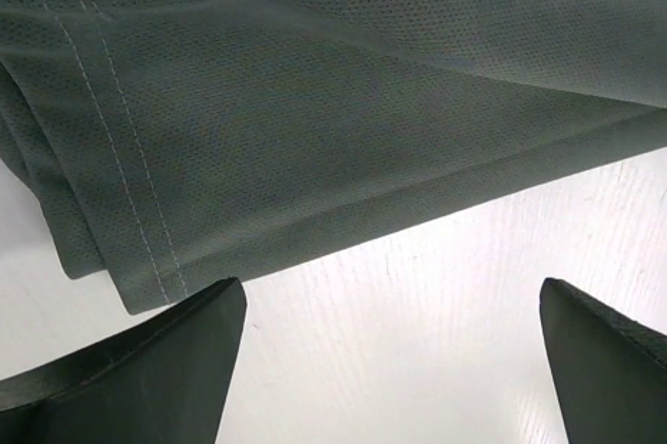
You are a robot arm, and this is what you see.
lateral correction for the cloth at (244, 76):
left
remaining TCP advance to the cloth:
5 centimetres
